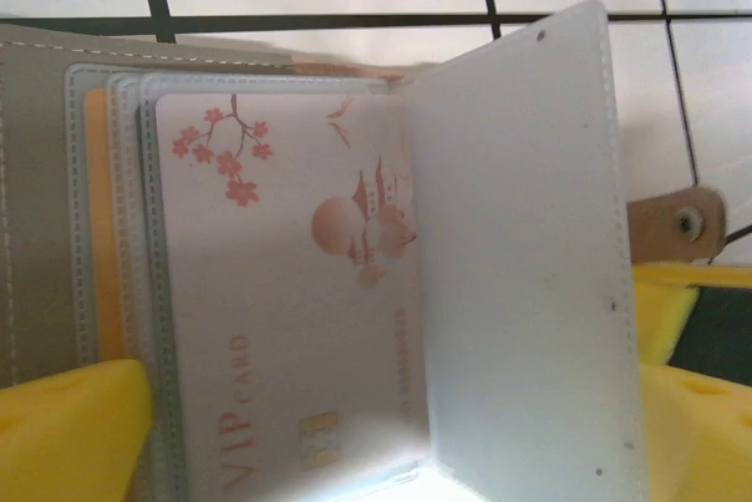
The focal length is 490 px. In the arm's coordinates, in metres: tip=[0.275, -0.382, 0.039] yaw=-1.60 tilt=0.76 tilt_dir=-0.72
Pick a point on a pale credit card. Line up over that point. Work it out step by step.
Pale credit card: pixel (277, 317)
Spot straight below the gripper: (339, 367)
Offset right in the picture ~ -0.014 m
Offset up in the picture ~ 0.012 m
Picture right, in the arm's axes = (cos(yaw), sin(yaw)) = (cos(-1.60), sin(-1.60)) = (-0.029, -1.000)
Picture up, in the arm's axes = (-sin(yaw), cos(yaw)) = (1.000, -0.029)
Move = offset right * picture right + offset up * picture up = -0.014 * (-0.029, -1.000) + 0.012 * (1.000, -0.029) = (0.012, 0.014) m
Goal = tip + move = (0.275, -0.382) + (0.012, 0.014) = (0.287, -0.368) m
Length of the move = sqrt(0.012**2 + 0.014**2) = 0.018 m
Lined up before moving (within 0.02 m)? 0.018 < 0.02, so yes
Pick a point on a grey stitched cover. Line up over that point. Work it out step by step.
Grey stitched cover: pixel (28, 214)
Spot straight below the gripper: (339, 367)
Offset right in the picture ~ -0.059 m
Offset up in the picture ~ 0.032 m
Picture right, in the arm's axes = (cos(yaw), sin(yaw)) = (cos(-1.60), sin(-1.60)) = (-0.029, -1.000)
Picture up, in the arm's axes = (-sin(yaw), cos(yaw)) = (1.000, -0.029)
Move = offset right * picture right + offset up * picture up = -0.059 * (-0.029, -1.000) + 0.032 * (1.000, -0.029) = (0.034, 0.058) m
Goal = tip + move = (0.275, -0.382) + (0.034, 0.058) = (0.309, -0.324) m
Length of the move = sqrt(0.034**2 + 0.058**2) = 0.067 m
Lined up before moving (within 0.02 m)? 0.067 >= 0.02, so no
